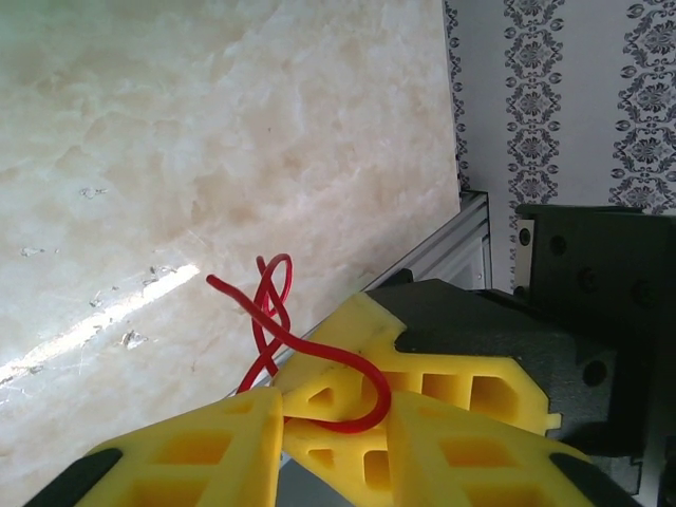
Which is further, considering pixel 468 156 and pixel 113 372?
pixel 468 156

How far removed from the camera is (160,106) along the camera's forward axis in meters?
0.295

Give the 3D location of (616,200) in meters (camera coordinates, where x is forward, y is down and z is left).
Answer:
(0.529, -0.073, -0.367)

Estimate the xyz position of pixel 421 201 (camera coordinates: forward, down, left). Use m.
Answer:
(0.541, -0.073, -0.118)

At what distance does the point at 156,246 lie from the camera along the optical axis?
31.5 cm

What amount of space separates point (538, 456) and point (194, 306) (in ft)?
1.049

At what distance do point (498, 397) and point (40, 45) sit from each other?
30.1cm

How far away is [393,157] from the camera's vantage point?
0.484 meters

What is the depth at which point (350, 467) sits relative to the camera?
99 millimetres

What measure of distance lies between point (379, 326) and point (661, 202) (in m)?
0.564

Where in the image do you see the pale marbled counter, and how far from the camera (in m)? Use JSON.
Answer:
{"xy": [211, 137], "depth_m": 0.327}

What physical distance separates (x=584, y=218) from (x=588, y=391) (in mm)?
43

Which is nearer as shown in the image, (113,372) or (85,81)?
(85,81)

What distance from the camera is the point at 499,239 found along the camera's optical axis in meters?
0.680

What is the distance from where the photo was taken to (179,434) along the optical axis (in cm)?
7.1

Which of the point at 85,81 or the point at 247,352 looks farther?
the point at 247,352

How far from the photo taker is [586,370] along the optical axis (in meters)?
0.095

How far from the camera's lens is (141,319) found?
318mm
